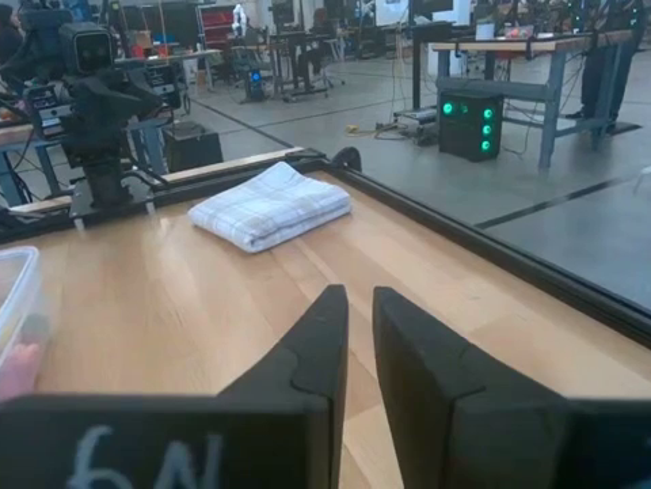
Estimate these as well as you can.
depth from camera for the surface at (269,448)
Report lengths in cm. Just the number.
3.6
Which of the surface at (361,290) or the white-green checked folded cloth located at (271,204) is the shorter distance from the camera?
surface at (361,290)
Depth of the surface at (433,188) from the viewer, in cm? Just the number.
299.8
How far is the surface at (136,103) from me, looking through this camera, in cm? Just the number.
50.7
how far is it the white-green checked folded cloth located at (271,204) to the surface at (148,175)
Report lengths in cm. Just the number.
31.6
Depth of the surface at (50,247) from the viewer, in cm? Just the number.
56.6
